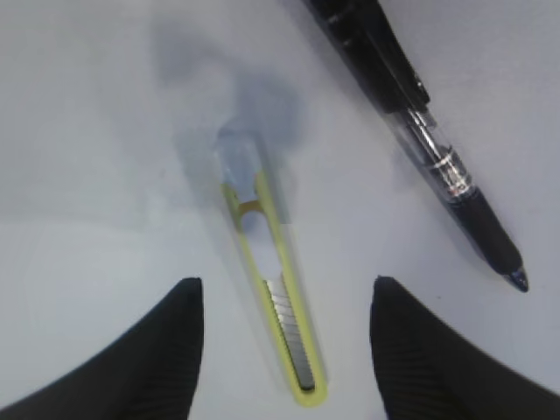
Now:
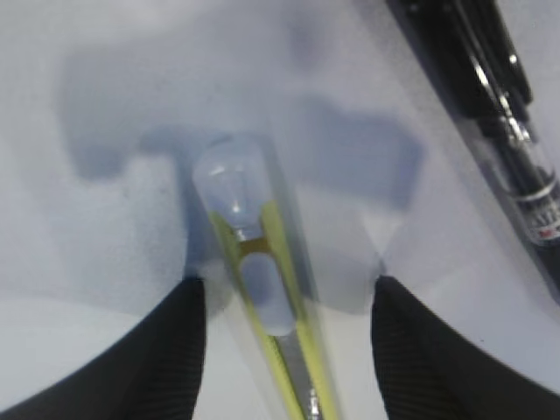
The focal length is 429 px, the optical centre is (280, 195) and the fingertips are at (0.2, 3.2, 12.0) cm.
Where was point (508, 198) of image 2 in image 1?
[424, 169]
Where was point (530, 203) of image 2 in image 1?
[438, 169]
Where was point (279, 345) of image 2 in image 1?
[269, 287]
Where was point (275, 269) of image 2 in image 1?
[266, 224]
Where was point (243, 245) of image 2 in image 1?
[243, 205]
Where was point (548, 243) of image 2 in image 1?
[456, 200]
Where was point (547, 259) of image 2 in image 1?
[460, 214]
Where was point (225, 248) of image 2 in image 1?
[230, 209]
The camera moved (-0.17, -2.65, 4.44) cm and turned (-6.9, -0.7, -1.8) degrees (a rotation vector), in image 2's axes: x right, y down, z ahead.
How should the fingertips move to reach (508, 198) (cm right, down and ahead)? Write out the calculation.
In image 1: (424, 169)
Lens distortion: small
With the camera's turn undone = (424, 169) rotated by (6.9, 0.7, 1.8) degrees = (434, 121)
Shift in y = 121 - 198 = -77 px
Pixels from centre = 121 - 195 = -74 px
Depth = (focal length * move down - pixels from centre * move ahead) / shift = (429 * (-2.65) - (-74) * 4.44) / (-77) = (-1136.85 - (-328.56)) / (-77) = -808.29 / (-77) = 10.5 cm
Right of the camera = (x - centre x) * depth / focal length = (508 - 280) * 10.5 / 429 = 5.6 cm
Down from the camera = (y - centre y) * depth / focal length = (198 - 195) * 10.5 / 429 = 0.1 cm
From the fingertips = (right, down, depth) - fingertips = (5.6, 0.1, 10.5) - (0.2, 3.2, 12.0) = (5.4, -3.1, -1.5) cm
Would the fingertips close on that exact spot? no
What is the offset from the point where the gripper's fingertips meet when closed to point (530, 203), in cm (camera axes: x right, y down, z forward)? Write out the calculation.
In image 1: (438, 169)
Lens distortion: small
With the camera's turn undone = (438, 169) rotated by (6.9, 0.7, 1.8) degrees = (448, 121)
Shift in x = 448 - 530 = -82 px
Pixels from centre = 448 - 280 = 168 px
Depth = (focal length * move right - pixels from centre * move ahead) / shift = (429 * (-0.17) - 168 * 4.44) / (-82) = (-72.93 - 745.92) / (-82) = -818.85 / (-82) = 10.0 cm
Right of the camera = (x - centre x) * depth / focal length = (530 - 280) * 10.0 / 429 = 5.8 cm
Down from the camera = (y - centre y) * depth / focal length = (203 - 195) * 10.0 / 429 = 0.2 cm
From the fingertips = (right, down, depth) - fingertips = (5.8, 0.2, 10.0) - (0.2, 3.2, 12.0) = (5.6, -3.0, -2.0) cm
Would the fingertips close on that exact spot? no
